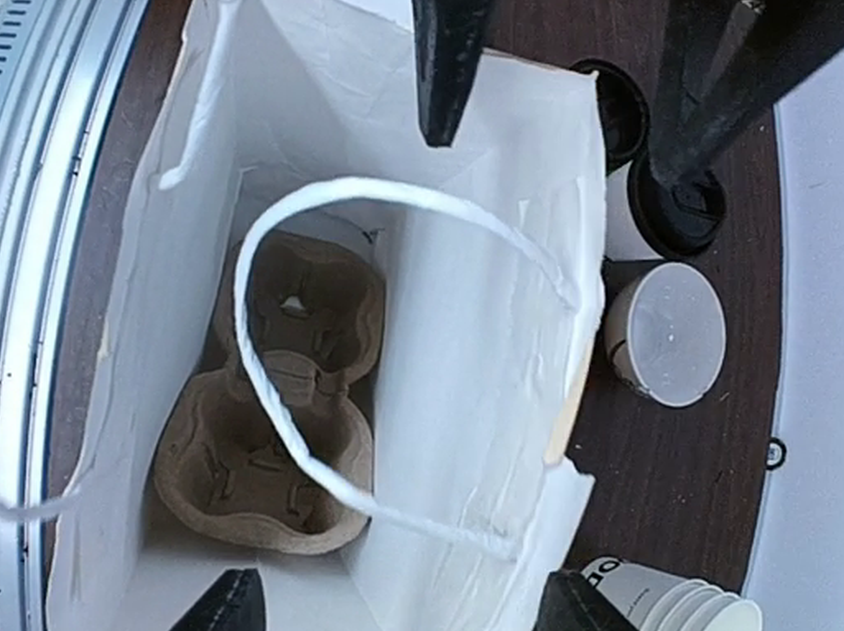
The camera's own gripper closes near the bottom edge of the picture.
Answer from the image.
1. How much do the fingers need to go left or right to get in line with the unlidded white cup at x=665, y=324, in mm?
right by 239 millimeters
2. Check whether the bag at x=489, y=329 lies right of the TCP. Yes or no?
yes
3. Given the gripper's current pointing direction, how far ahead of the fingertips is the unlidded white cup at x=665, y=324, in mm?
351 millimeters
4. What forward advance puts the fingertips level with the bag at x=489, y=329, in mm?
123 millimeters
